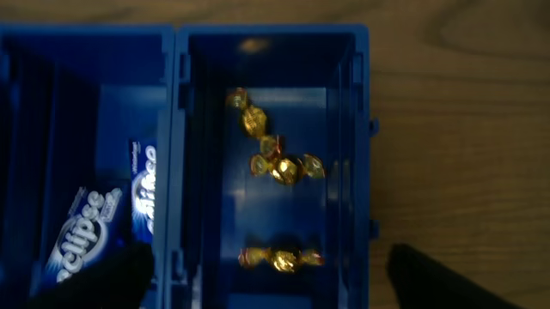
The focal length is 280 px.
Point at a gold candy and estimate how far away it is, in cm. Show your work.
Position in the image: (314, 168)
Edge pixels: (314, 156), (314, 178)
Apparent span = 178 - 156 = 22 px
True span ≈ 1.6 cm
Depth = focal length × true span / apparent span = 280 × 1.6 / 22 = 20.4 cm
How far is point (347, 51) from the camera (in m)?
0.16
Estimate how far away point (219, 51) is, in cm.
16.4
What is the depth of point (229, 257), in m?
0.21
